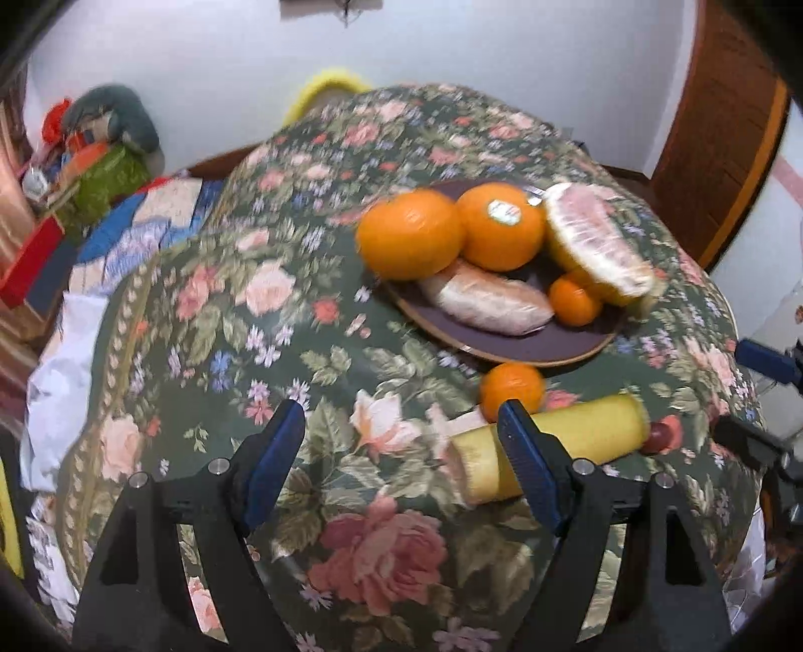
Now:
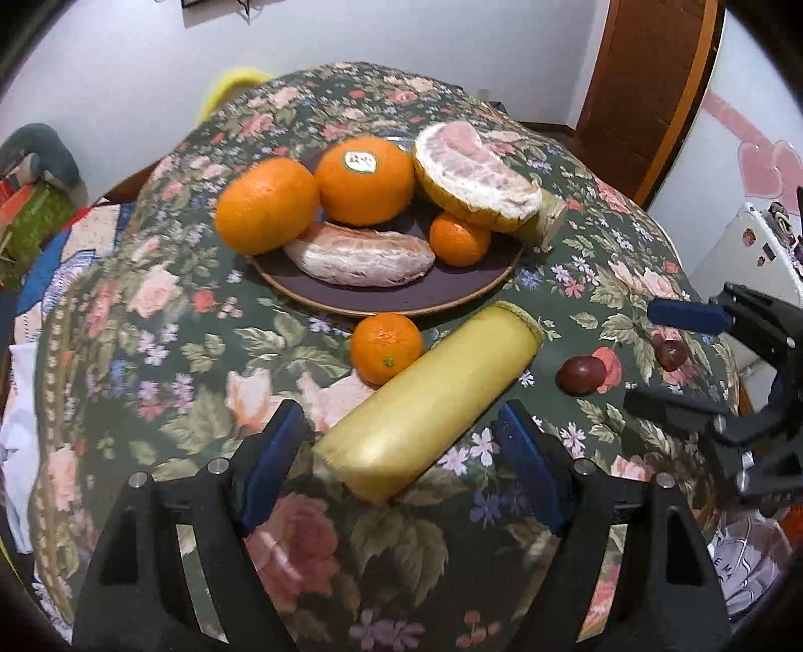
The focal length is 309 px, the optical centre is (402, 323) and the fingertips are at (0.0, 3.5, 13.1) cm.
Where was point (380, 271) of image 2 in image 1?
[511, 320]
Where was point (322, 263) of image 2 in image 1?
[460, 303]
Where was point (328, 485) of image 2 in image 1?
[443, 505]
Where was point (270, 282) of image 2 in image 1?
[404, 309]
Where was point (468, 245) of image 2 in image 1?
[584, 309]
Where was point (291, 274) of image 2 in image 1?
[422, 304]
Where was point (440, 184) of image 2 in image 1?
[571, 251]
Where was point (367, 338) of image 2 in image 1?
[503, 384]
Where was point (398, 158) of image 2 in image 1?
[534, 216]
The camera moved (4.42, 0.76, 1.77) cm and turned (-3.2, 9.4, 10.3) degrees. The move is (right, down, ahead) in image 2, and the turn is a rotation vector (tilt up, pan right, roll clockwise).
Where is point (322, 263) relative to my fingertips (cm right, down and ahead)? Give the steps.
In image 1: (460, 303)
Lens distortion: small
Without the rotation = (460, 303) rotated by (3.2, -9.4, -10.3) degrees = (403, 281)
Disparity in x = 403 - 322 = 81 px
Pixels from centre = 403 - 402 = 1 px
Depth = (focal length * move right - pixels from centre * move ahead) / disparity = (309 * 4.42 - 1 * 1.77) / 81 = (1365.78 - 1.77) / 81 = 1364.01 / 81 = 16.8 cm
Right of the camera ~ -4.5 cm
Down from the camera ~ -3.4 cm
From the fingertips = (right, down, depth) - fingertips = (-4.5, -3.4, 16.8) - (0.0, 3.5, 13.1) = (-4.5, -6.9, 3.7) cm
If I closed now, would that point be between the fingertips? no
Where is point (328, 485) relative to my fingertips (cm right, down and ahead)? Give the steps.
In image 1: (443, 505)
Lens distortion: too large to triangulate
Depth by eye ~ 11.4 cm
Right of the camera ~ -3.1 cm
Down from the camera ~ 6.8 cm
From the fingertips = (right, down, depth) - fingertips = (-3.1, 6.8, 11.4) - (0.0, 3.5, 13.1) = (-3.1, 3.3, -1.7) cm
If I closed now, would that point be between the fingertips? no
